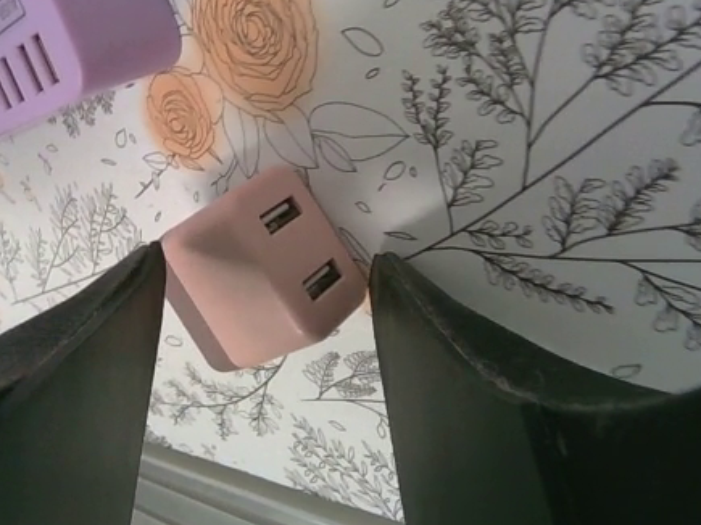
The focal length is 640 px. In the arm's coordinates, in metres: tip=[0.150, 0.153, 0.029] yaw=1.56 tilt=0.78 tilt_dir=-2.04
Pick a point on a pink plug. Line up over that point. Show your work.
Pink plug: pixel (255, 290)
Going straight down, the gripper lands at: (266, 264)
Gap right in the image ≈ 0.003 m
Gap up in the image ≈ -0.002 m
Image right, in the arm's axes = (cos(yaw), sin(yaw)) = (cos(1.56), sin(1.56)) = (0.011, 1.000)
Image up, in the arm's axes = (-sin(yaw), cos(yaw)) = (-1.000, 0.011)
Move = gap right × image right + gap up × image up = 0.003 × (0.011, 1.000) + (-0.002) × (-1.000, 0.011) = (0.002, 0.003) m
Target = tip + move = (0.150, 0.153) + (0.002, 0.003) = (0.152, 0.156) m
Distance to move = √(0.002² + 0.003²) = 0.004 m
Lined up to begin with (within 0.02 m)? 0.004 < 0.02, so yes
